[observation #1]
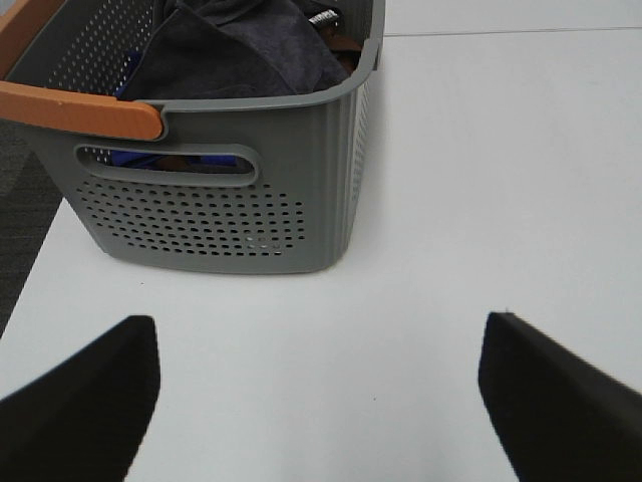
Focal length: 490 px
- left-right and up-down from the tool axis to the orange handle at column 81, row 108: left: 135 millimetres, up: 29 millimetres
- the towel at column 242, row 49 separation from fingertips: 396 millimetres
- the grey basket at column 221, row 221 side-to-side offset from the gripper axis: left: 71 millimetres
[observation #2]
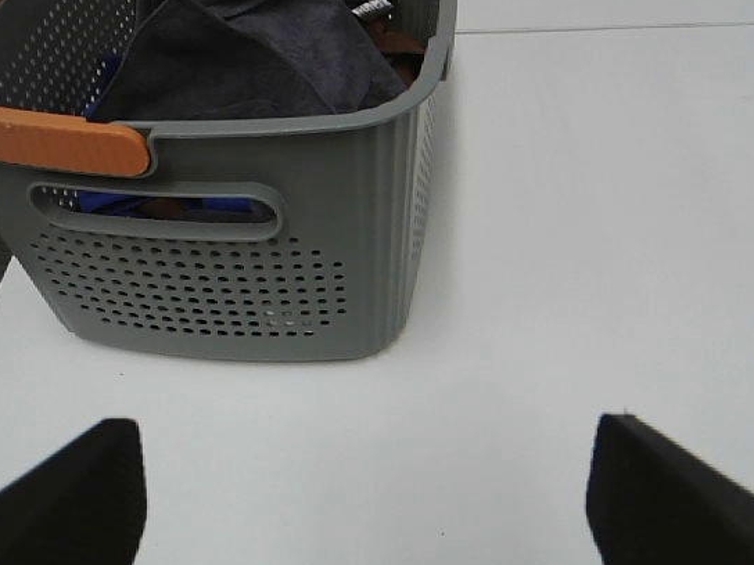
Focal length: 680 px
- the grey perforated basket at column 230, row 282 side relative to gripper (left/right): left
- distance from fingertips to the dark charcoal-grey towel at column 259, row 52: 397 millimetres
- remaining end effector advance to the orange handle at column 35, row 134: 195 millimetres
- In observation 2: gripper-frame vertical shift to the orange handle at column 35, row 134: up: 29 millimetres
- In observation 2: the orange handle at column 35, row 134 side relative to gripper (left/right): left
